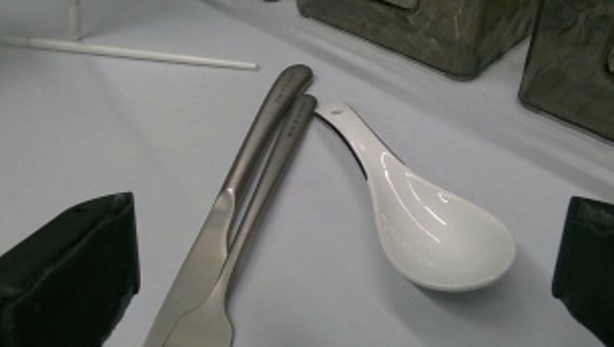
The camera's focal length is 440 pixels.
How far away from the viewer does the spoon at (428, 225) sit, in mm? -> 171 mm
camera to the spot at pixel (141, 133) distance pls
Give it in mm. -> 254 mm
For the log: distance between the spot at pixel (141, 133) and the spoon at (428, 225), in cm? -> 17.2 cm
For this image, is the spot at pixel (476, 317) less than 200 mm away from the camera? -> yes
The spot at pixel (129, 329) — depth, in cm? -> 16.5 cm
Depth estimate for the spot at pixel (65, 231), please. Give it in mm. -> 71 mm
